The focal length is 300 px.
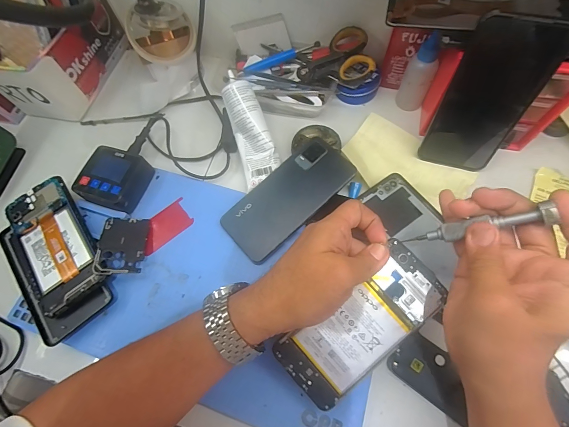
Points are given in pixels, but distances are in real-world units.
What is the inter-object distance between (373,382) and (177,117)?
1.336ft

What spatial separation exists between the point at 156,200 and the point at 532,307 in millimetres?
373

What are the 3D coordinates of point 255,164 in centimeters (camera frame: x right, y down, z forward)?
(-3.6, -6.0, 37.5)

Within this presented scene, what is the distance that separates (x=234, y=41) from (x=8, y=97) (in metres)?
0.320

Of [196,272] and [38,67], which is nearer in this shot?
[196,272]

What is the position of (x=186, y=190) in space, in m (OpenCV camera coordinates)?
(-0.124, -0.029, 0.383)

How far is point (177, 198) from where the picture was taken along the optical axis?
0.377 meters

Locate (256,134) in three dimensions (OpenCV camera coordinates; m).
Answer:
(-0.034, -0.096, 0.369)

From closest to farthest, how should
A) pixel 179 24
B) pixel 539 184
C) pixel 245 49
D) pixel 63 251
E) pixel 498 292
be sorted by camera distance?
pixel 498 292, pixel 63 251, pixel 539 184, pixel 179 24, pixel 245 49

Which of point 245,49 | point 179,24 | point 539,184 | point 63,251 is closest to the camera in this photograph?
point 63,251

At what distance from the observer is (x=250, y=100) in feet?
1.215

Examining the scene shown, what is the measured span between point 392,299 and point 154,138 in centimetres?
36.0

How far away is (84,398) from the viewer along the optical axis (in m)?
0.235

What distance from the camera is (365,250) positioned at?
266 mm

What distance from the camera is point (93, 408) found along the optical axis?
0.231m

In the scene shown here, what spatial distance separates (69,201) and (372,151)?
14.71 inches

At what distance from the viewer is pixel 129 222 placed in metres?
0.354

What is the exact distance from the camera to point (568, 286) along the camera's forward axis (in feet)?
0.622

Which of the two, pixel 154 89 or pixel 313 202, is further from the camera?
pixel 154 89

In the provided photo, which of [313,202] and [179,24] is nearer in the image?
[313,202]

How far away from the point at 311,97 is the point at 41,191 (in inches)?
13.89

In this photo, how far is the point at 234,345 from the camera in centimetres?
23.1

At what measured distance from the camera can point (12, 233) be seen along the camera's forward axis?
13.74 inches
